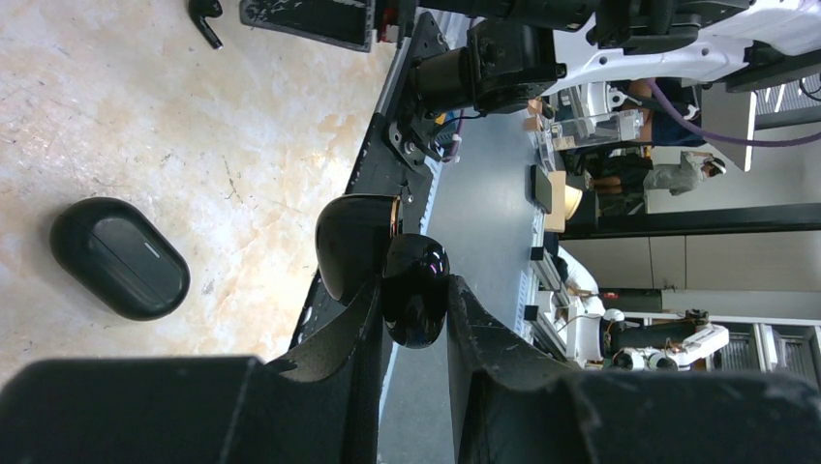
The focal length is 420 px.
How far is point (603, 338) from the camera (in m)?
0.963
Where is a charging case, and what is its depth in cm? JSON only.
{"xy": [112, 250], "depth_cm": 18.7}
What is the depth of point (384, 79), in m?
0.427
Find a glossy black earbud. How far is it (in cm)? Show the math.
Location: (417, 265)
Edges: (410, 347), (418, 235)
Size in the image = √((418 - 410)² + (347 - 235)²) = 112 px
Actual size ≈ 3.7 cm
Distance = focal length · actual size / size in the image = 420 · 3.7 / 112 = 13.9 cm
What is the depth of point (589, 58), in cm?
38.1
